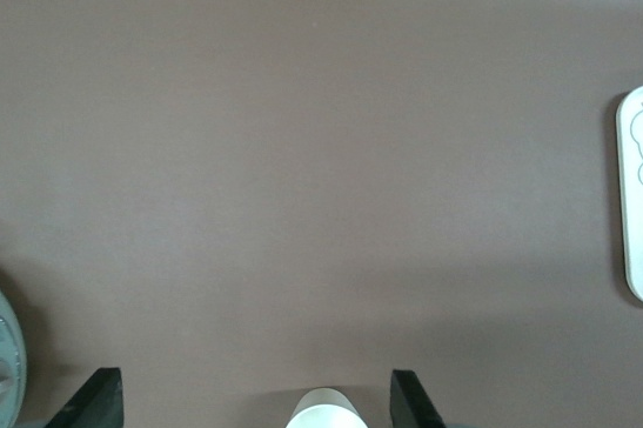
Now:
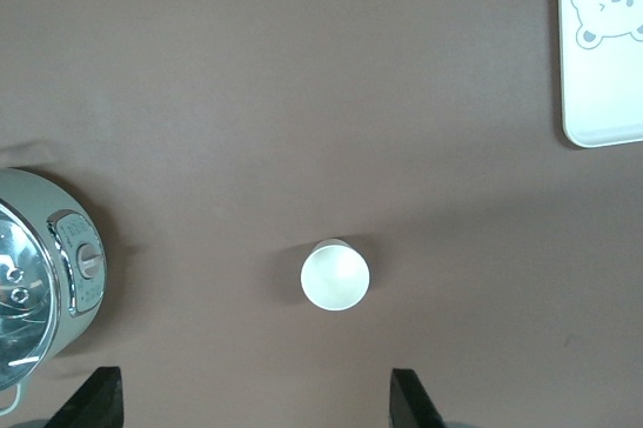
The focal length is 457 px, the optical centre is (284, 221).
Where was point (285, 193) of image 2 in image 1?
[272, 320]
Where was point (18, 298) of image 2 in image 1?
out of view
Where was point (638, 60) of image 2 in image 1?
out of view
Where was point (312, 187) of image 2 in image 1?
[307, 317]
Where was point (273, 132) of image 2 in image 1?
[267, 242]
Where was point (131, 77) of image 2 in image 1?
[106, 156]
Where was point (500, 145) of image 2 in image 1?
[547, 291]
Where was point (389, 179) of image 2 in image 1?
[406, 318]
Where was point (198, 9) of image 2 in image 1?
[198, 92]
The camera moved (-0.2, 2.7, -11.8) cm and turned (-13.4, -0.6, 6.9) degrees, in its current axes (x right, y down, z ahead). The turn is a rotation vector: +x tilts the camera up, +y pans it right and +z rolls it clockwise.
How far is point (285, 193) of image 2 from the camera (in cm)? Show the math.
In image 1: (272, 320)
Lens distortion: small
Corrected for the turn = (272, 320) rotated by (13.4, 0.6, -6.9) degrees = (282, 212)
Shift in y = 212 - 193 = 19 px
Pixels from centre = 212 - 221 = -9 px
Depth = (focal length * move down - pixels from centre * move ahead) / shift = (457 * 2.7 - (-9) * (-11.8)) / 19 = (1233.9 - 106.2) / 19 = 1127.7 / 19 = 59.4 cm
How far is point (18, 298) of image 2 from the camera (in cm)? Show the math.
In image 1: out of view, so can't triangulate
Depth ~ 54.8 cm
